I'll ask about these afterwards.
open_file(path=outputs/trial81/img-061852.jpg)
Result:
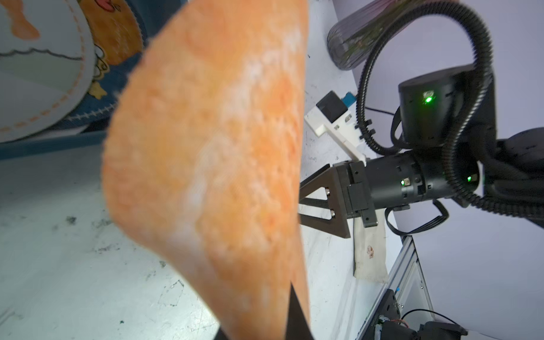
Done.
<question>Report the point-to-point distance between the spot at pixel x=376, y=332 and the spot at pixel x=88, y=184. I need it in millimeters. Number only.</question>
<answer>523</answer>
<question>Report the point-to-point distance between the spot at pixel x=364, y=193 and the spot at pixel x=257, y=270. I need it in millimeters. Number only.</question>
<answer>172</answer>
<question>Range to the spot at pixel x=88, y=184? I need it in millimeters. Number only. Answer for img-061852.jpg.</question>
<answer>169</answer>
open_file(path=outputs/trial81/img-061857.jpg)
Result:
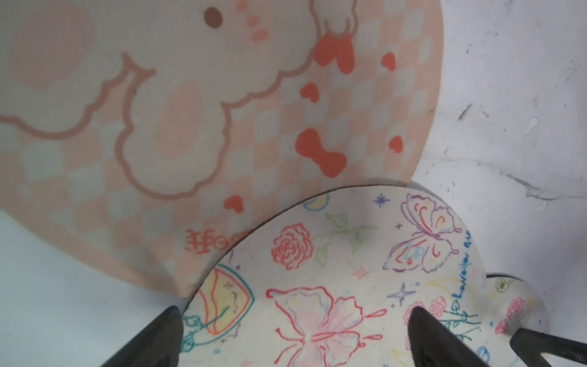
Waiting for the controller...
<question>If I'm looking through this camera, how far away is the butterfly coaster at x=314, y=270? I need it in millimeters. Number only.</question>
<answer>113</answer>
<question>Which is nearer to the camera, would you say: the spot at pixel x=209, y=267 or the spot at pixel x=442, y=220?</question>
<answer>spot at pixel x=209, y=267</answer>
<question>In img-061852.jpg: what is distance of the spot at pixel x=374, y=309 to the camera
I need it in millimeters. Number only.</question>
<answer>430</answer>
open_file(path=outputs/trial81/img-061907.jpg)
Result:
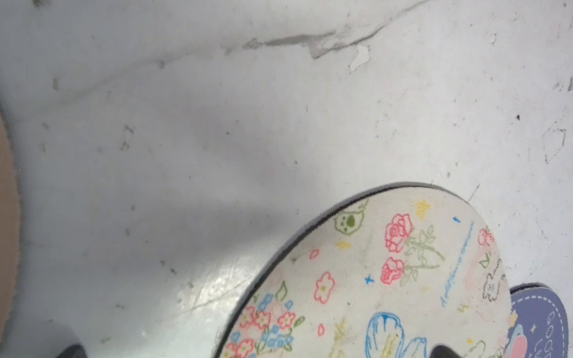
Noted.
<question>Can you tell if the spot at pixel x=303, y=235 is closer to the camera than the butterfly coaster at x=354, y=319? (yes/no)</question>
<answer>yes</answer>
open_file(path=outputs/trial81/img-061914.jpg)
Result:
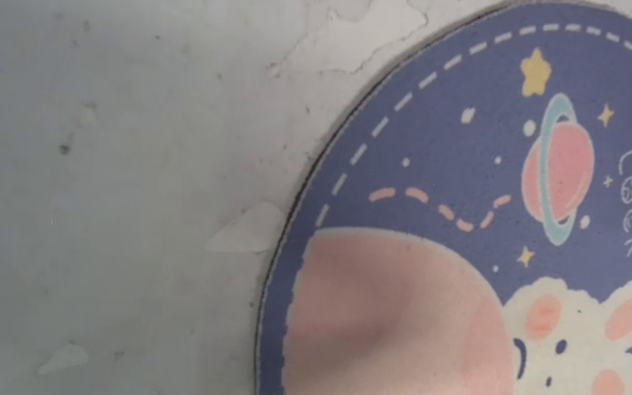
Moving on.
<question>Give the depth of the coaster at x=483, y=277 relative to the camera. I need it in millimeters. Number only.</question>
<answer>128</answer>
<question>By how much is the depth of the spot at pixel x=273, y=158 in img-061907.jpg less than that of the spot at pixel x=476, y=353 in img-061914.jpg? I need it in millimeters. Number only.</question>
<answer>22</answer>
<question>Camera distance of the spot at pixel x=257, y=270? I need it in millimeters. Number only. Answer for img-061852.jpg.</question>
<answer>62</answer>
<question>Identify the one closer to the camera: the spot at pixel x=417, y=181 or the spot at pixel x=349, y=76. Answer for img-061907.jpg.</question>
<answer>spot at pixel x=349, y=76</answer>
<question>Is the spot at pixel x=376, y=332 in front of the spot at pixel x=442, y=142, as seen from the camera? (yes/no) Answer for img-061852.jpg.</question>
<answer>no</answer>
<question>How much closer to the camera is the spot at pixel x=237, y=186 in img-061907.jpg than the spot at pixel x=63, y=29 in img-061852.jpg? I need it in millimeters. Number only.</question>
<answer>53</answer>
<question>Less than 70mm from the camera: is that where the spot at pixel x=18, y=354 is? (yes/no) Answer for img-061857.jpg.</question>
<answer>no</answer>
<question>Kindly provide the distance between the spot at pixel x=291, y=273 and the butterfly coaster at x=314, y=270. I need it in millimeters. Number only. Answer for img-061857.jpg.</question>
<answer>11</answer>
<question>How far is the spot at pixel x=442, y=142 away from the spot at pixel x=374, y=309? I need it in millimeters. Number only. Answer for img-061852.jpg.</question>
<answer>389</answer>
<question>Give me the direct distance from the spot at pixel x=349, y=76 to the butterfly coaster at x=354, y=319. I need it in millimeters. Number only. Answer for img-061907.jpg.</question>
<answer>92</answer>
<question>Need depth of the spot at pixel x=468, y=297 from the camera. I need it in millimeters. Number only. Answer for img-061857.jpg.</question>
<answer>149</answer>
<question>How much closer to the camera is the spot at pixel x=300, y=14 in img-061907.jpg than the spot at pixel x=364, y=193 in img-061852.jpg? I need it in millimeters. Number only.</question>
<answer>99</answer>
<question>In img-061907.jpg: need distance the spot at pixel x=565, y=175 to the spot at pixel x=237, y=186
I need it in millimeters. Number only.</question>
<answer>212</answer>
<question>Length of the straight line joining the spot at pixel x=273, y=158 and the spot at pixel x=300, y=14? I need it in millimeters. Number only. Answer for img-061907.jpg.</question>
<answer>43</answer>
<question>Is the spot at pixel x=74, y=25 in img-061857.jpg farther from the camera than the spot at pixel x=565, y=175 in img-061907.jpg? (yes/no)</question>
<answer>no</answer>
